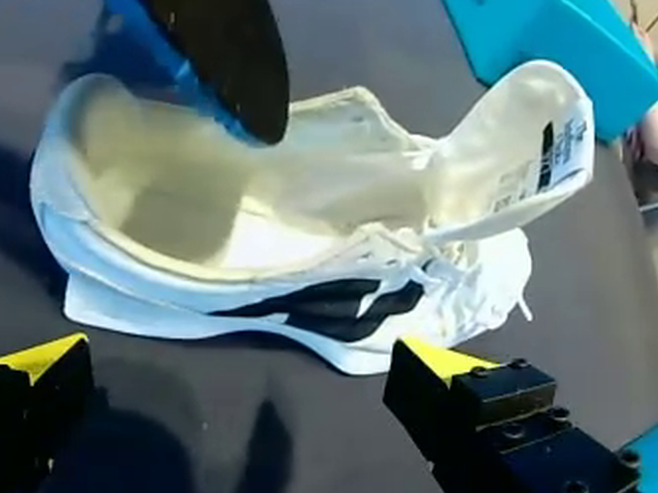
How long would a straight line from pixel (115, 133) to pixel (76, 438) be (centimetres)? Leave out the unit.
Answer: 14.9
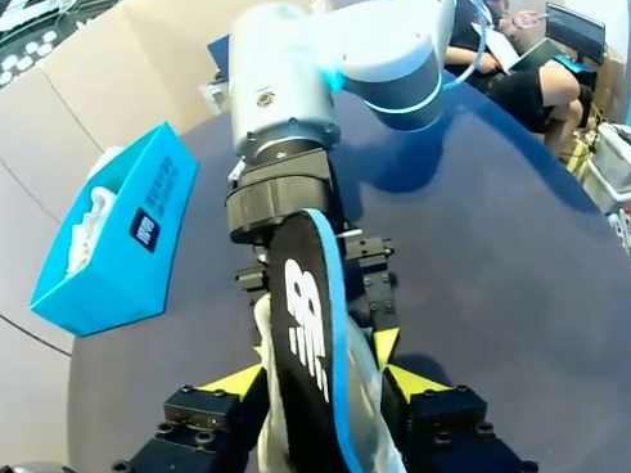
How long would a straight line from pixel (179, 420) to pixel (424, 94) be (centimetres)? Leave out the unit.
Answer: 30.9
